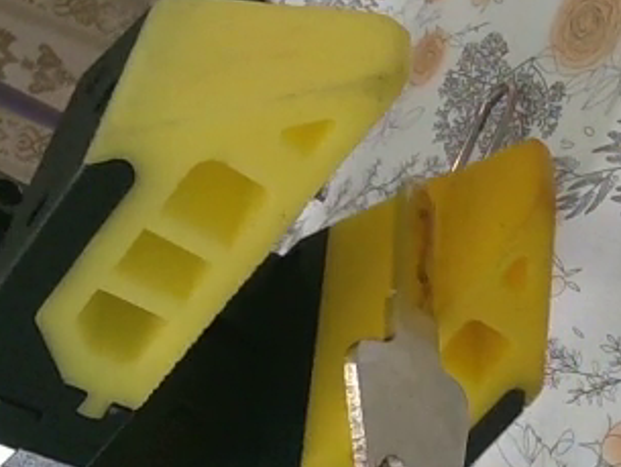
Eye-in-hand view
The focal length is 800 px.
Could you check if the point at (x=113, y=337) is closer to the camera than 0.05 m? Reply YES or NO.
NO
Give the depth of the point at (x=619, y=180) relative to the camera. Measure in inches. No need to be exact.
10 in or so.
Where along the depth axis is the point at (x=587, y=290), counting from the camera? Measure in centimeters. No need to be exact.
Estimated at 27 cm.
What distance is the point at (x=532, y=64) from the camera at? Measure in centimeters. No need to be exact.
Depth: 32 cm.
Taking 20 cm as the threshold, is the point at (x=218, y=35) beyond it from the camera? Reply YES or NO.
NO
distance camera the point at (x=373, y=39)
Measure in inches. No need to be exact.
Looks like 4 in.
